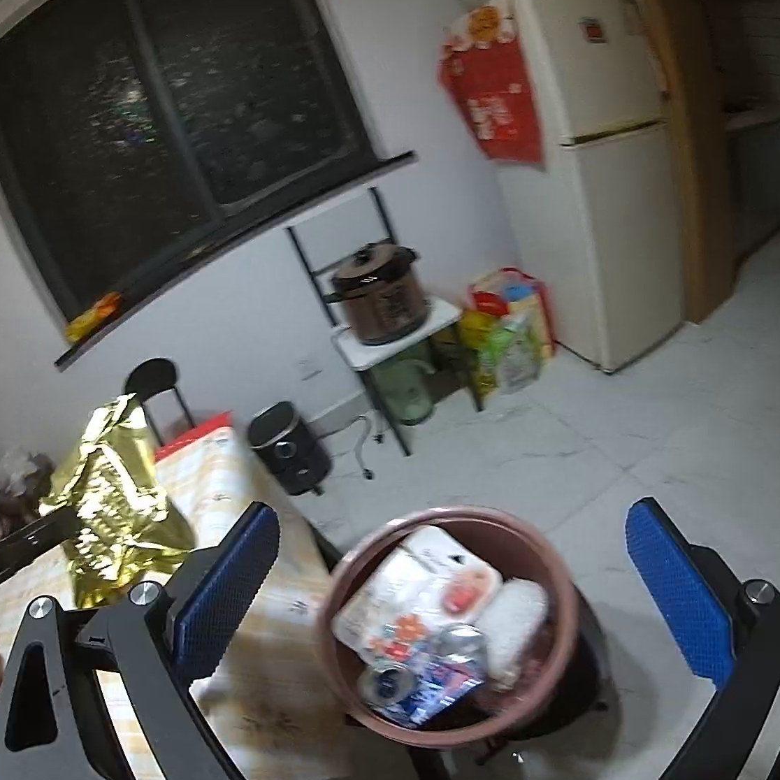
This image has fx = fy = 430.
**The brown cooker seen at (x=375, y=285) — how wide is it in reality?**
Roughly 26.6 centimeters.

**Is the brown round bin nearer to the camera than the fridge, or the other way round?**
The brown round bin.

**Distance between the brown cooker seen at (x=375, y=285) and the fridge seen at (x=597, y=212) please**
Roughly 69.9 centimeters.

**depth of the brown cooker seen at (x=375, y=285)**
Roughly 121.4 centimeters.

